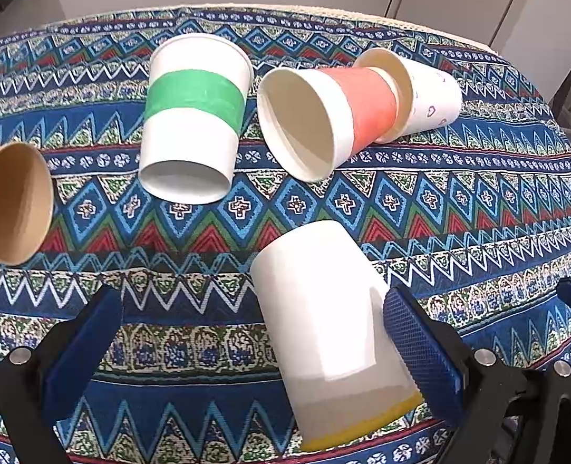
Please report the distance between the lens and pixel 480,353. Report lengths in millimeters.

73 mm, roughly.

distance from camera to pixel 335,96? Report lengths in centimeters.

Roughly 17.2 cm.

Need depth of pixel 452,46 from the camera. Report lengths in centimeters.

38.1 cm.

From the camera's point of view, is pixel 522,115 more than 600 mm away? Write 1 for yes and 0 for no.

0

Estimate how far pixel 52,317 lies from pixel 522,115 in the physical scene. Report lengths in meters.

About 0.519 m, straight-line.

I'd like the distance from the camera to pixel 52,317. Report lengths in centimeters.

It's roughly 14.6 cm from the lens.

